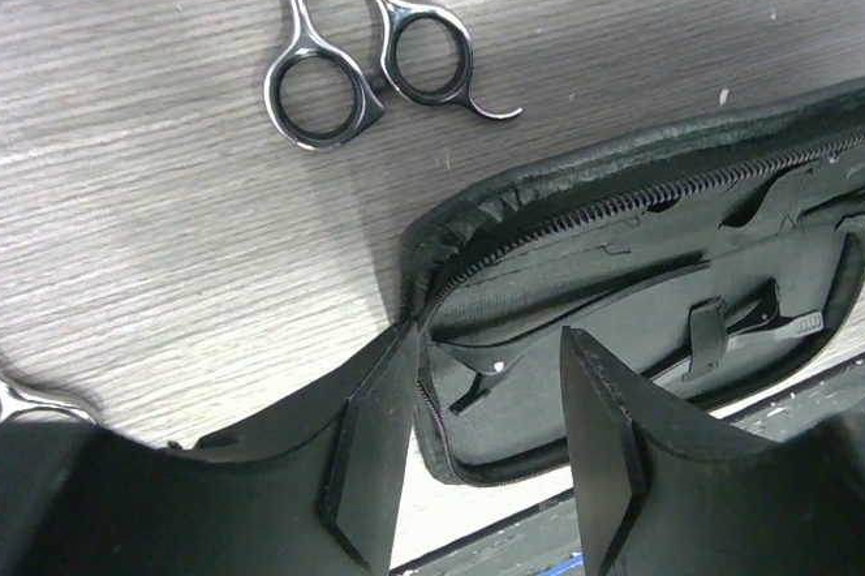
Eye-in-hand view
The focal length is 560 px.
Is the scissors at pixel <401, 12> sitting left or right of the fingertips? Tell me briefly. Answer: The answer is left.
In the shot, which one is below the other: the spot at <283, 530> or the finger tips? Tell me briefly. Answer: The spot at <283, 530> appears below the finger tips in the shot.
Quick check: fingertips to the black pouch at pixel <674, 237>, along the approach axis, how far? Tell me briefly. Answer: 0.058 m from the fingertips.
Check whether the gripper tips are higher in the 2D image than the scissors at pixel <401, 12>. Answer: No.
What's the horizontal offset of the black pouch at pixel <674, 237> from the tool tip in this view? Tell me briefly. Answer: 0.068 m to the right, roughly.
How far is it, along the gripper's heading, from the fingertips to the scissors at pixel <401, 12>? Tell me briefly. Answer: Still 0.057 m.
